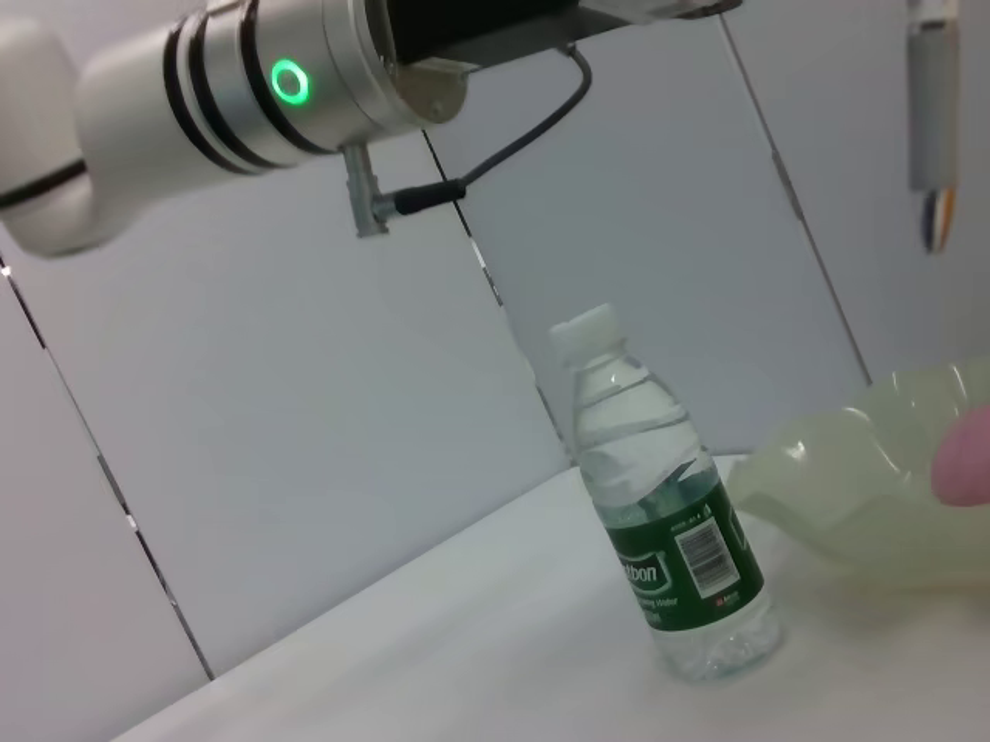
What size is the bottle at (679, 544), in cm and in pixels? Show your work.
Physical span ≈ 17.4 cm
Endpoints: (579, 317), (736, 671)
Span in the image = √((736 - 579)² + (671 - 317)²) = 387 px
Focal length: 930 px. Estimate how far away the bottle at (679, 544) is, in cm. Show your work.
Distance = focal length · physical span / span in the image = 930 · 17.4 / 387 = 41.8 cm
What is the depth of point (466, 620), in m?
0.659
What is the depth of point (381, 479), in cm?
88.4
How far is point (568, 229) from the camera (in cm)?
81.7
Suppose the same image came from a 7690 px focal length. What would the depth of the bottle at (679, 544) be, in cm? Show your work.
Distance = focal length · physical span / span in the image = 7690 · 17.4 / 387 = 345.8 cm
